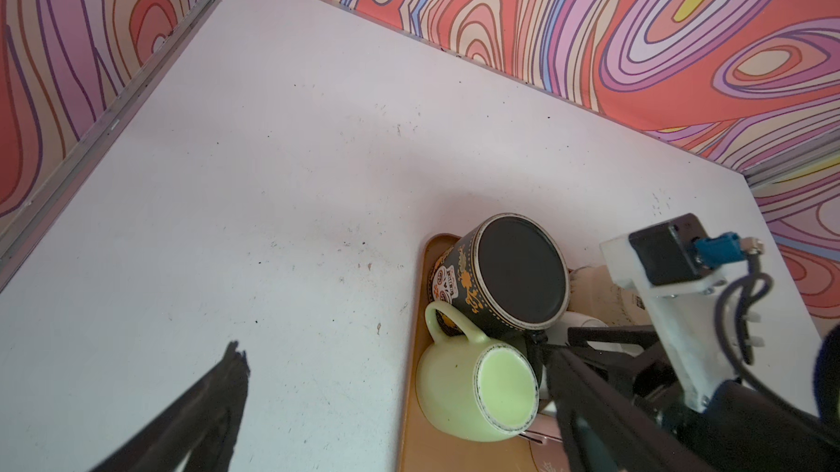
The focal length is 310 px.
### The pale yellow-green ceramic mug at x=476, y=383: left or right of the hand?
Right, no doubt.

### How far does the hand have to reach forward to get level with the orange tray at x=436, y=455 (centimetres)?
The orange tray at x=436, y=455 is 9.7cm ahead.

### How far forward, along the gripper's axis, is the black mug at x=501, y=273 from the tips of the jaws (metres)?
Approx. 0.159m.

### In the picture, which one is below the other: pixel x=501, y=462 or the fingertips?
Pixel x=501, y=462 appears below the fingertips in the picture.

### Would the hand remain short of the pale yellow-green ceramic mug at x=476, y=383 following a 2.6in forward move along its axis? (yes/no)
Yes

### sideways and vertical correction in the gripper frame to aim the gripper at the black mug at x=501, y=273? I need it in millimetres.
It's 95mm to the right and 99mm down in the gripper's frame.

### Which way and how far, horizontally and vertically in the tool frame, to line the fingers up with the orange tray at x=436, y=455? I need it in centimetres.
It's 3.9cm to the right and 25.5cm down.

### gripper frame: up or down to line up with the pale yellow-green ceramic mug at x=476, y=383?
The gripper should go down.

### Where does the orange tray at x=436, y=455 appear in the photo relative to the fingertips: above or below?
The orange tray at x=436, y=455 appears below the fingertips in the photo.

